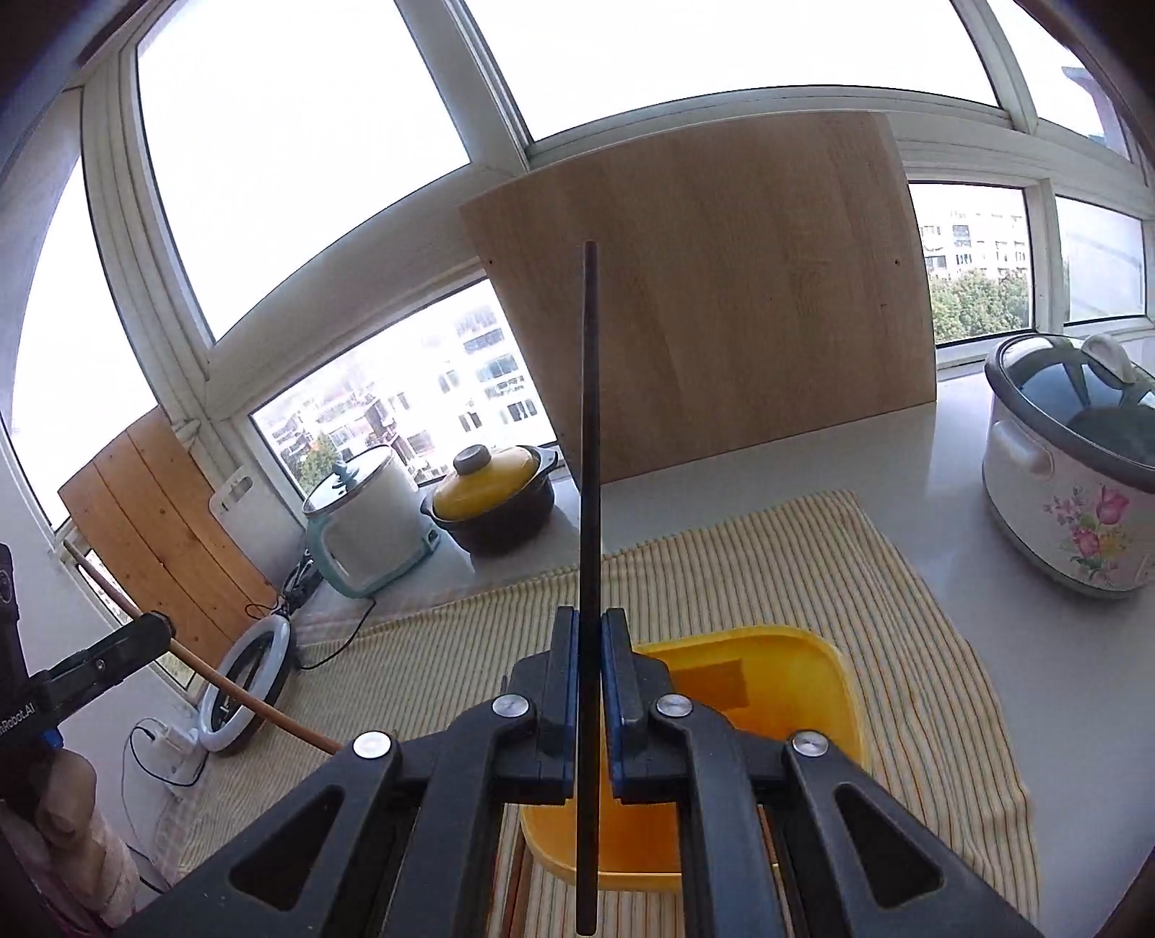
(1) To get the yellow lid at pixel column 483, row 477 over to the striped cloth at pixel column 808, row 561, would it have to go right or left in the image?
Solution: right
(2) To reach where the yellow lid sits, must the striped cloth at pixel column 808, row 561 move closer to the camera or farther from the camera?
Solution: farther
